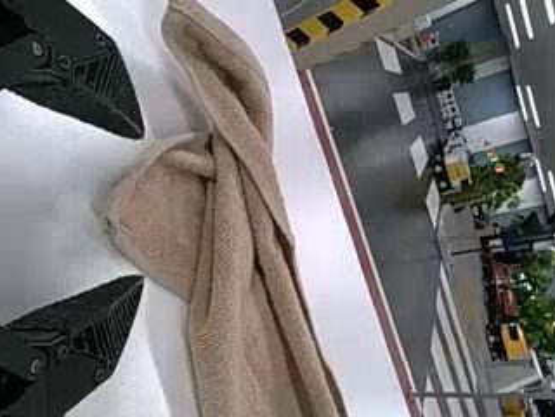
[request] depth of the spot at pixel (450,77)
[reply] In camera coordinates, the spot at pixel (450,77) has a depth of 12.806 meters.
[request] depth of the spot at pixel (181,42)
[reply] In camera coordinates, the spot at pixel (181,42) has a depth of 0.291 meters.
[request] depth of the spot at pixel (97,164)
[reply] In camera coordinates, the spot at pixel (97,164) has a depth of 0.247 meters.
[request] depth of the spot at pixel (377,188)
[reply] In camera coordinates, the spot at pixel (377,188) has a depth of 3.872 meters.
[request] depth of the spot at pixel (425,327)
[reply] In camera coordinates, the spot at pixel (425,327) has a depth of 4.161 meters.
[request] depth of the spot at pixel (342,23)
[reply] In camera coordinates, the spot at pixel (342,23) has a depth of 1.873 meters.
